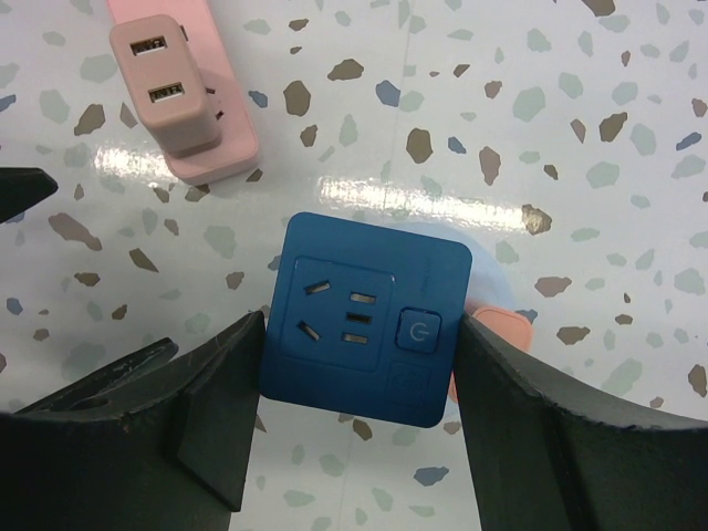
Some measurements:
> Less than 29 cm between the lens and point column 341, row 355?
Yes.
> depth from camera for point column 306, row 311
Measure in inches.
Around 5.2 in.
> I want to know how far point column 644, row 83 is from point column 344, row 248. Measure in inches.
That's roughly 8.8 in.
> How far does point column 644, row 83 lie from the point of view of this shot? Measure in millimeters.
Roughly 244 mm.
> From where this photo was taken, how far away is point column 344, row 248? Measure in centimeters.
That's 13.4 cm.
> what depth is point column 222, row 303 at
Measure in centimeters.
It's roughly 23.8 cm from the lens.
